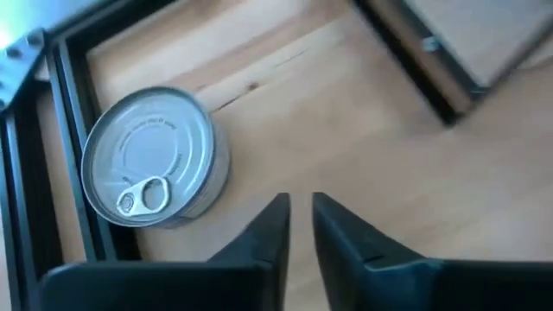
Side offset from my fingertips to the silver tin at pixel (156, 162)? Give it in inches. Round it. The left/right displacement of the silver tin at pixel (156, 162) relative to the tool tip is 3 inches left.
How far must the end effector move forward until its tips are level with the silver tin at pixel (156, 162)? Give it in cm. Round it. Moving straight along its axis, the tool tip reaches the level of the silver tin at pixel (156, 162) after 5 centimeters.
